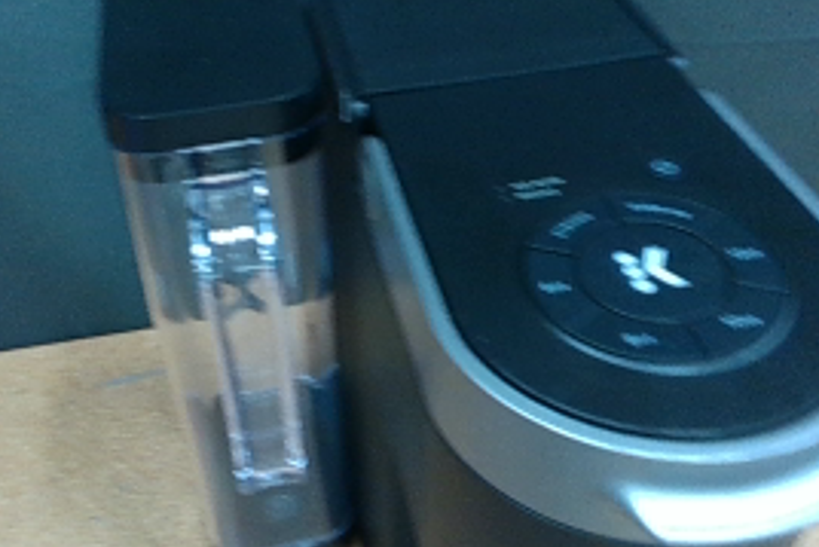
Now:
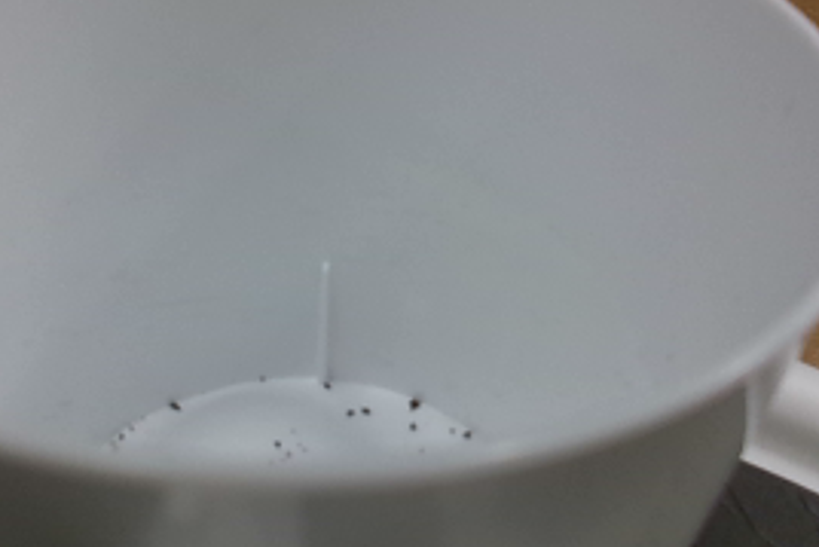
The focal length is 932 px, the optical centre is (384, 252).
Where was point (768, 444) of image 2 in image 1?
out of view
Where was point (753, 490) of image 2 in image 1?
out of view
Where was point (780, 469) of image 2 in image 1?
out of view
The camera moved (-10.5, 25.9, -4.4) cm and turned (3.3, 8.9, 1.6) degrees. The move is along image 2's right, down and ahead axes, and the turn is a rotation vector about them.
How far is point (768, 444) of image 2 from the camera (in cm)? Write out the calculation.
Same point in image 1: out of view, so can't triangulate
Depth ≈ 14.4 cm
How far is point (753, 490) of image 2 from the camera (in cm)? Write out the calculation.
Same point in image 1: out of view, so can't triangulate
Depth ≈ 14.0 cm
